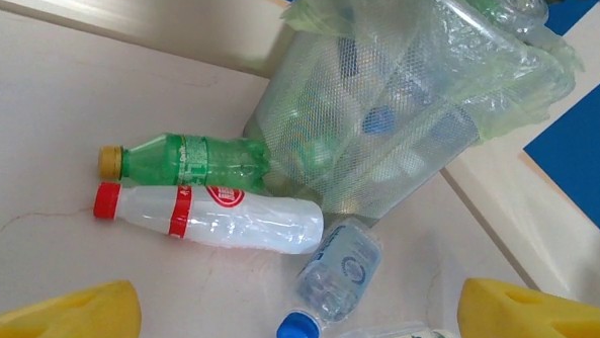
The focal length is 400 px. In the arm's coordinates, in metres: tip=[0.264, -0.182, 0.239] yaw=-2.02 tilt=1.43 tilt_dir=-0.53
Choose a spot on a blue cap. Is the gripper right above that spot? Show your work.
Blue cap: pixel (298, 334)
Going straight down, the gripper lands: below the picture
Offset right in the picture ≈ 0.108 m
Offset up in the picture ≈ 0.114 m
Picture right, in the arm's axes = (cos(yaw), sin(yaw)) = (cos(-2.02), sin(-2.02)) = (-0.434, -0.901)
Picture up, in the arm's axes = (-sin(yaw), cos(yaw)) = (0.901, -0.434)
Move = offset right · picture right + offset up · picture up = 0.108 · (-0.434, -0.901) + 0.114 · (0.901, -0.434) = (0.056, -0.147) m
New position = tip + move = (0.264, -0.182) + (0.056, -0.147) = (0.320, -0.329) m
Length of the move = √(0.056² + (-0.147)²) = 0.157 m
Lined up (within 0.02 m)? 0.157 ≥ 0.02, so no
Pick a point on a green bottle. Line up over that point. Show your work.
Green bottle: pixel (173, 158)
Going straight down, the gripper lands: below the picture
Offset right in the picture ≈ -0.031 m
Offset up in the picture ≈ 0.234 m
Picture right, in the arm's axes = (cos(yaw), sin(yaw)) = (cos(-2.02), sin(-2.02)) = (-0.434, -0.901)
Picture up, in the arm's axes = (-sin(yaw), cos(yaw)) = (0.901, -0.434)
Move = offset right · picture right + offset up · picture up = -0.031 · (-0.434, -0.901) + 0.234 · (0.901, -0.434) = (0.224, -0.074) m
New position = tip + move = (0.264, -0.182) + (0.224, -0.074) = (0.488, -0.256) m
Length of the move = √(0.224² + (-0.074)²) = 0.236 m
Already lined up (within 0.02 m)? 0.236 ≥ 0.02, so no
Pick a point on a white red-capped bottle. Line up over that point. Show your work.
White red-capped bottle: pixel (216, 216)
Going straight down, the gripper lands: below the picture
Offset right in the picture ≈ 0.022 m
Offset up in the picture ≈ 0.192 m
Picture right, in the arm's axes = (cos(yaw), sin(yaw)) = (cos(-2.02), sin(-2.02)) = (-0.434, -0.901)
Picture up, in the arm's axes = (-sin(yaw), cos(yaw)) = (0.901, -0.434)
Move = offset right · picture right + offset up · picture up = 0.022 · (-0.434, -0.901) + 0.192 · (0.901, -0.434) = (0.163, -0.103) m
New position = tip + move = (0.264, -0.182) + (0.163, -0.103) = (0.427, -0.285) m
Length of the move = √(0.163² + (-0.103)²) = 0.193 m
Already lined up (within 0.02 m)? 0.193 ≥ 0.02, so no
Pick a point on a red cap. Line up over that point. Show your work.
Red cap: pixel (107, 193)
Going straight down, the gripper lands: below the picture
Offset right in the picture ≈ -0.066 m
Offset up in the picture ≈ 0.188 m
Picture right, in the arm's axes = (cos(yaw), sin(yaw)) = (cos(-2.02), sin(-2.02)) = (-0.434, -0.901)
Picture up, in the arm's axes = (-sin(yaw), cos(yaw)) = (0.901, -0.434)
Move = offset right · picture right + offset up · picture up = -0.066 · (-0.434, -0.901) + 0.188 · (0.901, -0.434) = (0.198, -0.022) m
New position = tip + move = (0.264, -0.182) + (0.198, -0.022) = (0.462, -0.204) m
Length of the move = √(0.198² + (-0.022)²) = 0.199 m
Already lined up (within 0.02 m)? 0.199 ≥ 0.02, so no
